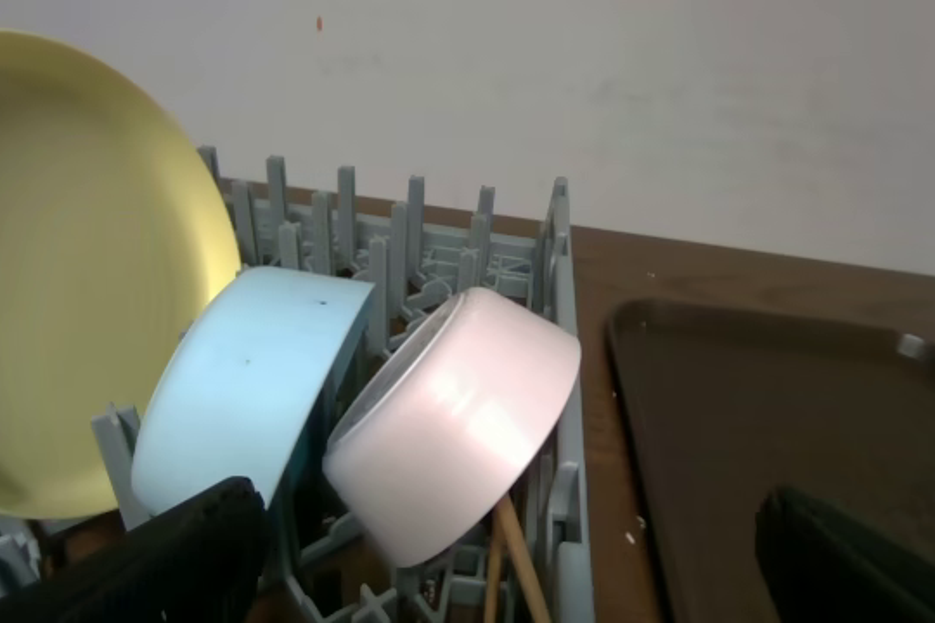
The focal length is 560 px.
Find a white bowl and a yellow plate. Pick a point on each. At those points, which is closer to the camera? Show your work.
White bowl: pixel (444, 430), depth ≈ 18.4 cm
Yellow plate: pixel (97, 251), depth ≈ 24.5 cm
Depths: 18.4 < 24.5
Closer: white bowl
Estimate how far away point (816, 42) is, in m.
0.516
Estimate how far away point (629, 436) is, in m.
0.349
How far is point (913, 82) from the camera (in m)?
0.530
